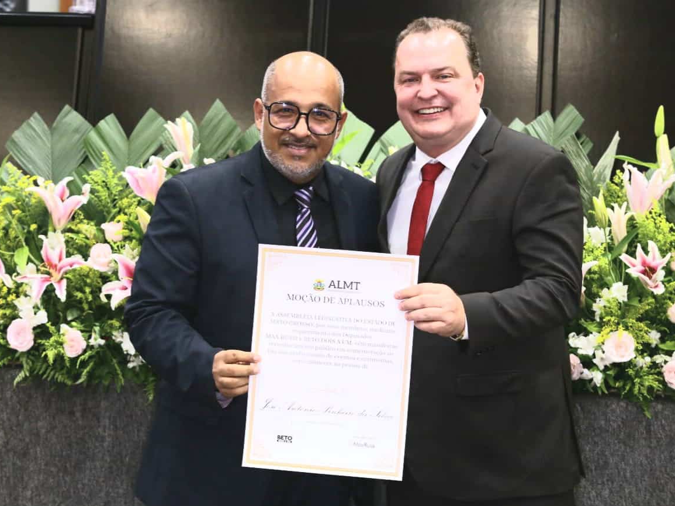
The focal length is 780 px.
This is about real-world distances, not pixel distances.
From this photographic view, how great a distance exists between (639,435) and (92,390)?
1.41 meters

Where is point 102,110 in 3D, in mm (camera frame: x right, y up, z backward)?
(-1167, 707, -3864)

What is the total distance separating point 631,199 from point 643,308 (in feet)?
1.06

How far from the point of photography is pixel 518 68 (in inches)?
150

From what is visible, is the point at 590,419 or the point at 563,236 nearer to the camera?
the point at 563,236

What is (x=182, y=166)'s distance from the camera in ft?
7.77

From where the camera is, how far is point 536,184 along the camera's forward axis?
1682 mm

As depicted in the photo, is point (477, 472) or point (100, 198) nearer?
point (477, 472)

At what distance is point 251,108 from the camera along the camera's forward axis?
3.88m

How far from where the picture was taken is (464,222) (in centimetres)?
170

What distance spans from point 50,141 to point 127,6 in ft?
5.31

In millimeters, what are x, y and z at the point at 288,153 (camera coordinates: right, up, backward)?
(-110, 226, -1763)

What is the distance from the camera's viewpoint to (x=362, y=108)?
3.90 metres

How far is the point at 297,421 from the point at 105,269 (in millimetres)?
816

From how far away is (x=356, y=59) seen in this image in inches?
152

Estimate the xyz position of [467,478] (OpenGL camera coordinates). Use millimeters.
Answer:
(277, -480, -1650)

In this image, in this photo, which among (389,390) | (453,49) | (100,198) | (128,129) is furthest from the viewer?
(128,129)

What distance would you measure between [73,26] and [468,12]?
1977 mm

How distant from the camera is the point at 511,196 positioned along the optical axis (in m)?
1.69

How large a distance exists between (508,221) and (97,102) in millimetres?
2775

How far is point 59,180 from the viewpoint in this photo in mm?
2453

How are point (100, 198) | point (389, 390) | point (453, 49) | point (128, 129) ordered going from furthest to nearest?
point (128, 129), point (100, 198), point (453, 49), point (389, 390)
